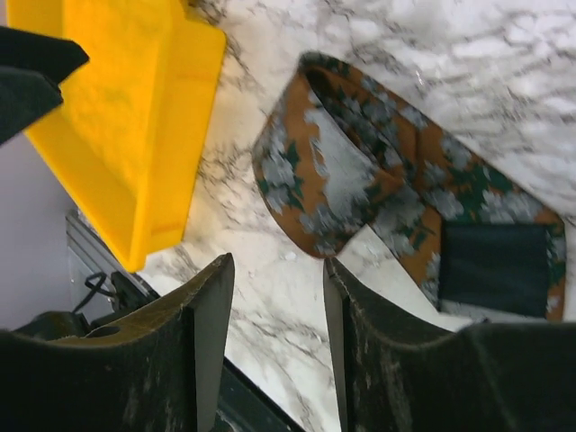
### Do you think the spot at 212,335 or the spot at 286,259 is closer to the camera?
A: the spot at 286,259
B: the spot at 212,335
B

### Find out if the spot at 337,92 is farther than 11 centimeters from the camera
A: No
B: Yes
B

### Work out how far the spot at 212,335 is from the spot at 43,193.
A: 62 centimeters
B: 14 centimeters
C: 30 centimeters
A

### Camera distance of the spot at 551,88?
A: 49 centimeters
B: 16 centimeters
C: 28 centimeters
B

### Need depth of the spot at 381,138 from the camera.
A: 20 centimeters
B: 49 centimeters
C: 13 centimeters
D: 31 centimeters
A

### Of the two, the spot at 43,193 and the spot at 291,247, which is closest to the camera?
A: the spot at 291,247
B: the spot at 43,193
A

